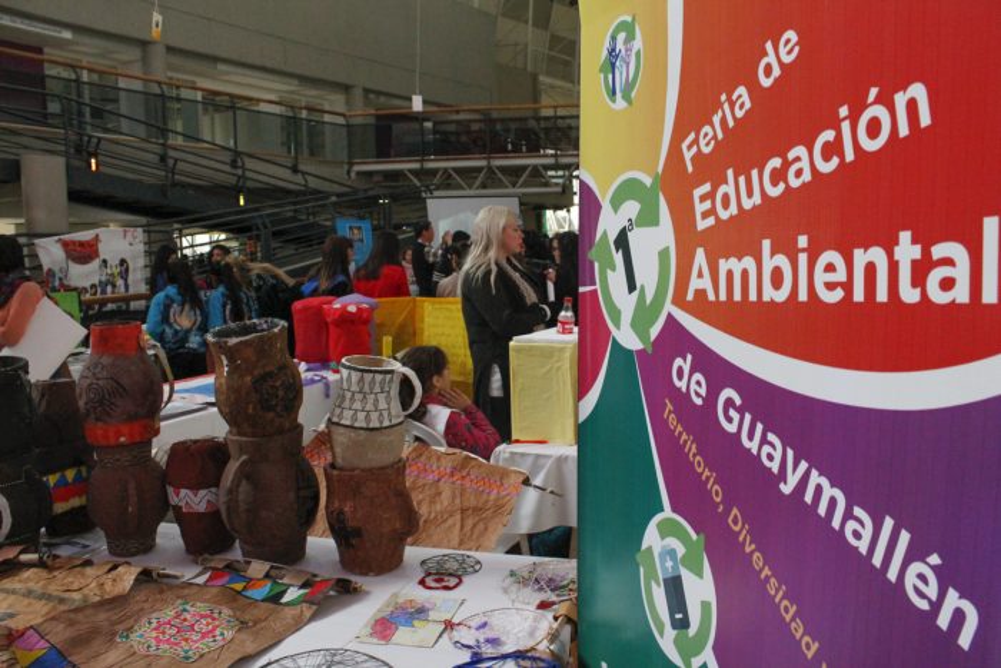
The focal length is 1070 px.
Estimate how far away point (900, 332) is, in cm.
75.8
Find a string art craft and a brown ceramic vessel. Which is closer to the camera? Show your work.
String art craft: at (499, 631), depth ~ 118.4 cm
Brown ceramic vessel: at (269, 495), depth ~ 131.1 cm
Compare the depths: 118.4 < 131.1
Closer: string art craft
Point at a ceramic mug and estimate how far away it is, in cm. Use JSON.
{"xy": [372, 392], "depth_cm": 130.9}
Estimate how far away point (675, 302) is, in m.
0.93
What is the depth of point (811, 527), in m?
0.82
